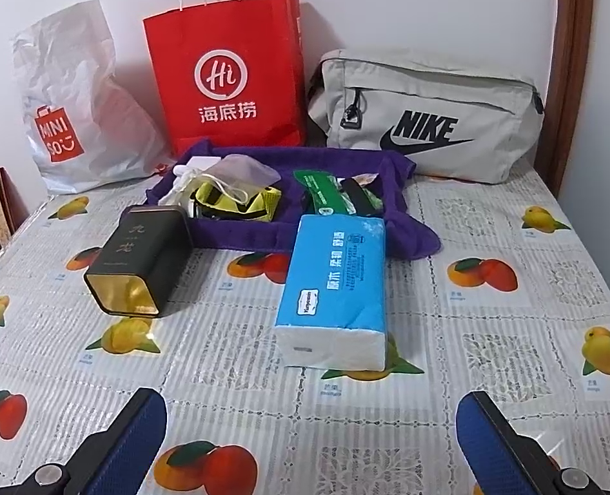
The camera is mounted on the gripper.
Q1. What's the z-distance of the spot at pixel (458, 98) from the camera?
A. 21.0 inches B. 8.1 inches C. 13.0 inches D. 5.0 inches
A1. A.

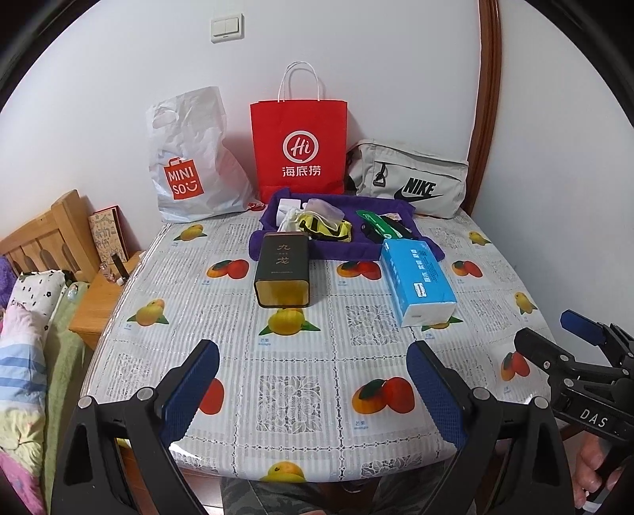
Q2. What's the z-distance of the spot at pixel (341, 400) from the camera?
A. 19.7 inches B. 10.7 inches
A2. B.

